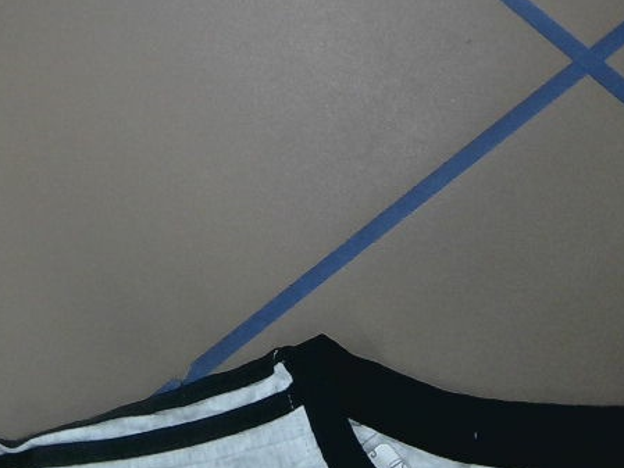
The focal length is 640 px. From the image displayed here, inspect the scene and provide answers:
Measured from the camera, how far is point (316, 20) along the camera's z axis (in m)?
0.381

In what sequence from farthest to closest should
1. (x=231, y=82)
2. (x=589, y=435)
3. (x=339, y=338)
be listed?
(x=231, y=82) → (x=339, y=338) → (x=589, y=435)

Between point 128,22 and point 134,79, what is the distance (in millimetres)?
46

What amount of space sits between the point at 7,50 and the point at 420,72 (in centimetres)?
29.1

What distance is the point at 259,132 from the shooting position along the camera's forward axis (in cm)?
36.7

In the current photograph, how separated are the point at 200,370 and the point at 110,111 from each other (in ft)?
0.582

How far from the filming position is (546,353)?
0.954 ft

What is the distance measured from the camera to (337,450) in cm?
29.9

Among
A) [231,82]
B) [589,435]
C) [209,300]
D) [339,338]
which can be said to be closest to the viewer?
[589,435]

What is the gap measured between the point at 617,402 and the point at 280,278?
0.165 meters

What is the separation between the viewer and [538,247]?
0.306 meters

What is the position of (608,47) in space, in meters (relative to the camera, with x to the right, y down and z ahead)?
(0.150, -0.095, 0.327)

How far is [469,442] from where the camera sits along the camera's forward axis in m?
0.286

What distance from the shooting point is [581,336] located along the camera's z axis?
28.9 centimetres

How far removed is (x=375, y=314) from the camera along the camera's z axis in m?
0.317

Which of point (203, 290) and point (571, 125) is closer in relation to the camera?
point (571, 125)

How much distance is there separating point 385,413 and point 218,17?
0.260 m

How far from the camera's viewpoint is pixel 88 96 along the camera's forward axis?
41.0cm

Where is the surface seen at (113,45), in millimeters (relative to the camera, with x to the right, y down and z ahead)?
(-131, -125, 418)

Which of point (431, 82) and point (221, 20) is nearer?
point (431, 82)

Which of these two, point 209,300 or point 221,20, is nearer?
point 209,300

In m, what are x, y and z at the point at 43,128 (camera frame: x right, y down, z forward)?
(-0.174, -0.069, 0.412)

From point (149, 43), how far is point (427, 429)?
288 mm
